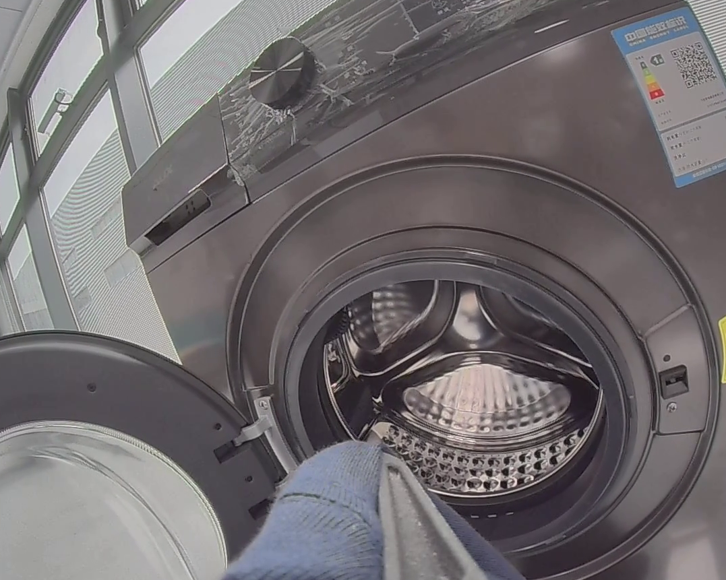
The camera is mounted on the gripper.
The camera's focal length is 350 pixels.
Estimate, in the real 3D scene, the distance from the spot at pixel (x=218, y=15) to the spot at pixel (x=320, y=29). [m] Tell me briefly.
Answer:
Close to 1.368 metres.
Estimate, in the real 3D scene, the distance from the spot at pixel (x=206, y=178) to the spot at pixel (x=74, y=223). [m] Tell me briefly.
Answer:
Close to 2.274 metres.
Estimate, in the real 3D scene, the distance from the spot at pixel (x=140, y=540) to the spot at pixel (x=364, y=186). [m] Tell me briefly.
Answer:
Close to 0.362 metres.
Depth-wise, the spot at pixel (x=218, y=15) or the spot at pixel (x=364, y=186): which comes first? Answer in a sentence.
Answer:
The spot at pixel (x=364, y=186) is closer to the camera.
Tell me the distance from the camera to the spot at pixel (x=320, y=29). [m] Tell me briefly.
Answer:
About 0.234 metres.
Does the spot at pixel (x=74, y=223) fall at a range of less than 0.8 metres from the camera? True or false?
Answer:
False.
